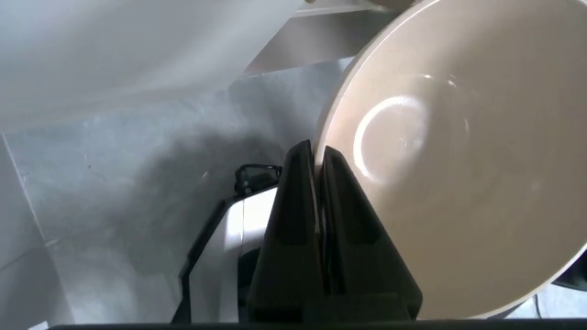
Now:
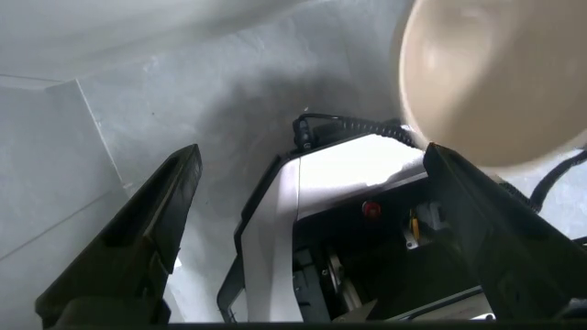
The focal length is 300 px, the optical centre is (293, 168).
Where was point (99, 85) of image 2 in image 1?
[30, 138]
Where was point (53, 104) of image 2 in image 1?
out of view
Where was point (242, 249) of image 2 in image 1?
[190, 290]
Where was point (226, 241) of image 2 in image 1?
[159, 294]
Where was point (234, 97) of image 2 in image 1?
[173, 152]
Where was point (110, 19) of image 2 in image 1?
[95, 83]
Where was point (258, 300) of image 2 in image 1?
out of view
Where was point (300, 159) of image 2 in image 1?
[243, 201]
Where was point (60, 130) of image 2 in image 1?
out of view
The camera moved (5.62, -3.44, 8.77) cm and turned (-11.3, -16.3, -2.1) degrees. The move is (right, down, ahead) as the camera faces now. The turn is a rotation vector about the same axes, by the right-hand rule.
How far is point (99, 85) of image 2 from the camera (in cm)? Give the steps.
Match in image 1: (30, 138)
Lens distortion: small
With the camera's turn undone = (30, 138) rotated by (11.3, 16.3, 2.1) degrees = (149, 80)
Disparity in x = 149 - 99 = 50 px
Pixels from centre = 149 - 293 = -144 px
Depth = (focal length * move right - pixels from centre * move ahead) / disparity = (300 * 5.62 - (-144) * 8.77) / 50 = (1686 - (-1262.88)) / 50 = 2948.88 / 50 = 59.0 cm
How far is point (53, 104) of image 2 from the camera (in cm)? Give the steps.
Match in image 1: out of view, so can't triangulate
Depth by eye ≈ 51.0 cm
